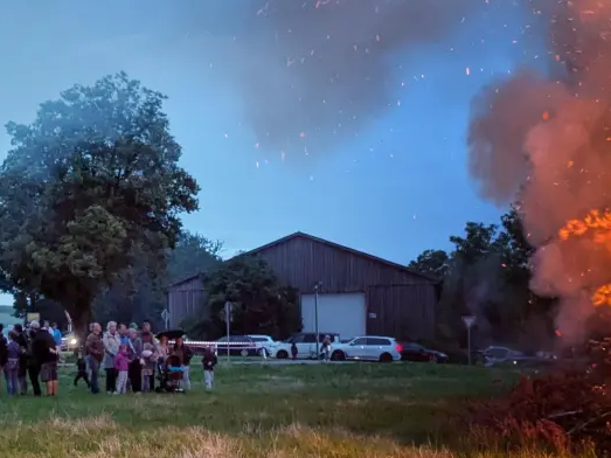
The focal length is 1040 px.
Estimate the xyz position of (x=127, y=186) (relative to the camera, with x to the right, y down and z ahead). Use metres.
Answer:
(-6.88, -1.63, 39.85)

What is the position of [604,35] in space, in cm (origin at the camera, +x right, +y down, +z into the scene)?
(362, -234, 1297)

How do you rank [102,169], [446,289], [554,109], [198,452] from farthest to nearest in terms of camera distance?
[446,289] → [102,169] → [554,109] → [198,452]

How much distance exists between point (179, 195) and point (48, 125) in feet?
19.2

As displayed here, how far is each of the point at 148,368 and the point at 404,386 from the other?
6.05 m

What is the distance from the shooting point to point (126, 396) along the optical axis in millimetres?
20397

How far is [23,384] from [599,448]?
15.0 meters

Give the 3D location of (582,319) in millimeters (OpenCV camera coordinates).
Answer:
(3952, 1309, 15083)

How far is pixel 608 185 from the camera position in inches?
520

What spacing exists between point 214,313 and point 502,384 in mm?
34231

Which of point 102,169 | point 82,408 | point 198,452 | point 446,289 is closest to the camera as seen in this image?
point 198,452

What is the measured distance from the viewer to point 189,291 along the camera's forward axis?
60.7 m

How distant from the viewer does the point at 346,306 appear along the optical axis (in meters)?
57.5

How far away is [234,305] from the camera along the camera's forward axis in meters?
55.7

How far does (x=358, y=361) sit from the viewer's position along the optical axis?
44.8m

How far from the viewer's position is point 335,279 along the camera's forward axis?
57.7 meters

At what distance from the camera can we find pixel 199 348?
4877cm

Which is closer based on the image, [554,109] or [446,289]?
[554,109]

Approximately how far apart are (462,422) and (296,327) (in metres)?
44.9

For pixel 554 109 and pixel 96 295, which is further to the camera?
pixel 96 295

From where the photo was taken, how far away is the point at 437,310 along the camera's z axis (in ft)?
185

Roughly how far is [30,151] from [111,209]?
13.1 feet

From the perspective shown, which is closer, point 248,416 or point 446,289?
point 248,416
